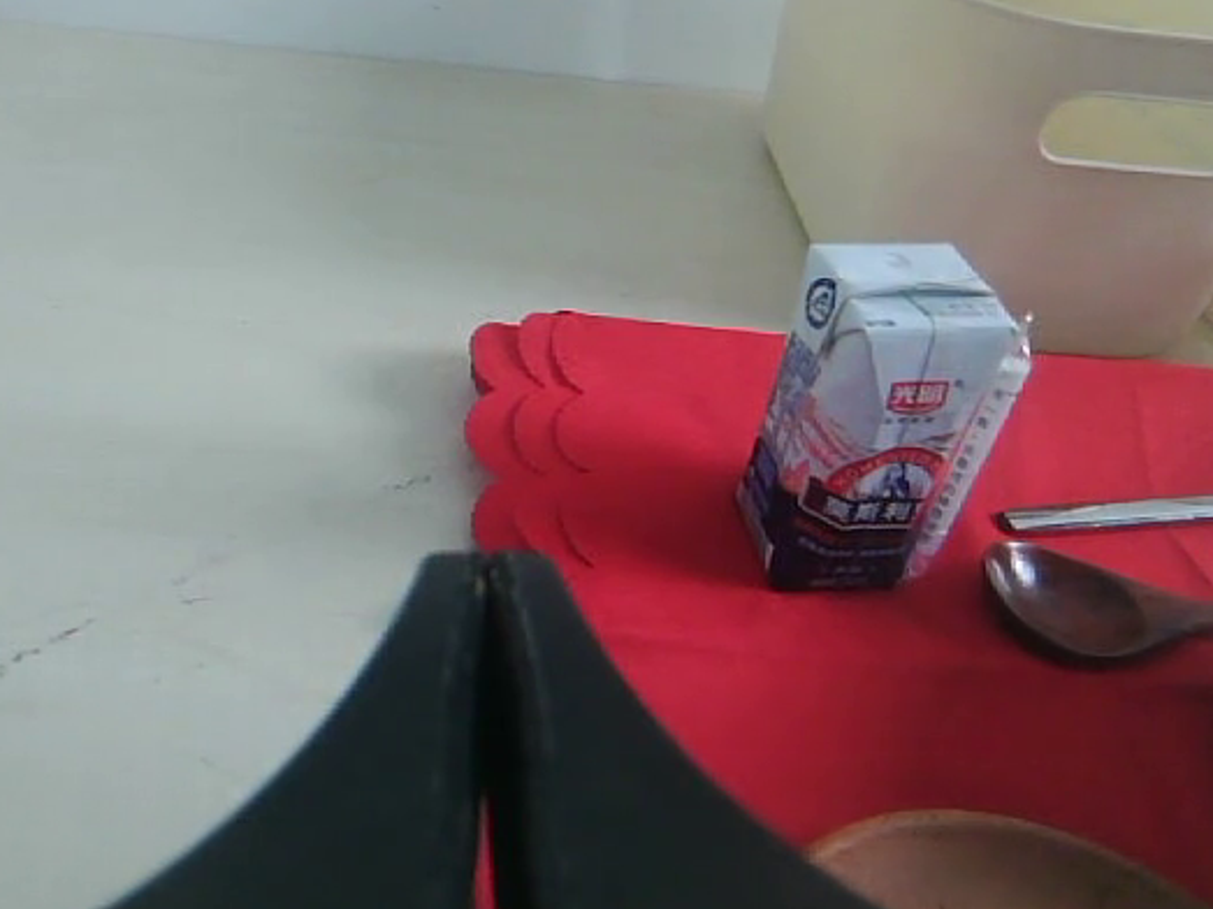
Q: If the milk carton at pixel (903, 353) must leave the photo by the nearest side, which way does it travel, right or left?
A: right
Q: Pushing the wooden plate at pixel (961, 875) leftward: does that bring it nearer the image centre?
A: yes
